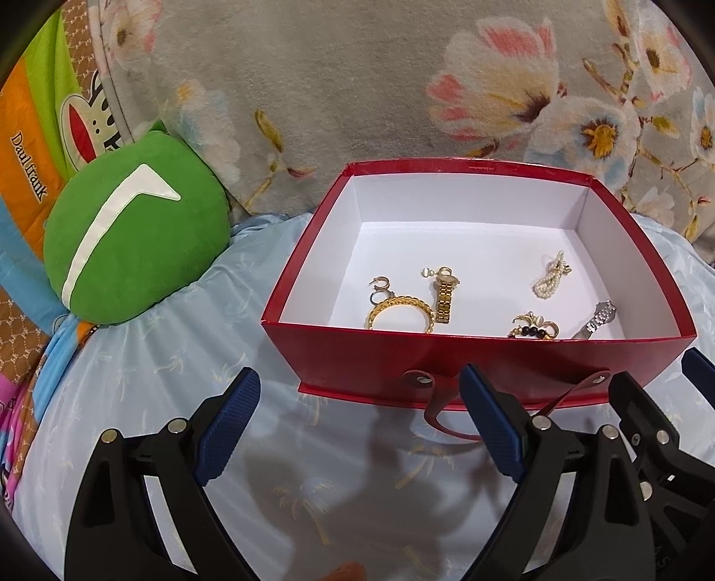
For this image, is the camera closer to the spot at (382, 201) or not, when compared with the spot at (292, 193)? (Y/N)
Y
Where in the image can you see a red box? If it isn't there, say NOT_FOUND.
(447, 357)
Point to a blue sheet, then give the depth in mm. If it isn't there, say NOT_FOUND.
(178, 380), 228 mm
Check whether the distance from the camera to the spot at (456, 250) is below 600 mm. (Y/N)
Y
